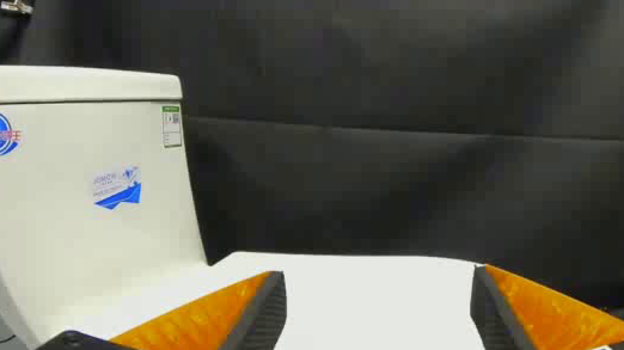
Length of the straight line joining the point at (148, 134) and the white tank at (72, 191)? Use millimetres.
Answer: Approx. 158 mm.
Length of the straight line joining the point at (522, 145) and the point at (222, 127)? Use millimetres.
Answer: Approx. 629 mm.
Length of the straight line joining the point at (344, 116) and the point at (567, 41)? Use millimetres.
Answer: Approx. 493 mm.
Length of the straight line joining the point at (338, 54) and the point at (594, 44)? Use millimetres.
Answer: Approx. 539 mm.
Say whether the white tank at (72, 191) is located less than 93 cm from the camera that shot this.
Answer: Yes.
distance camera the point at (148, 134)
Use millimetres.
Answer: Approx. 500 mm.
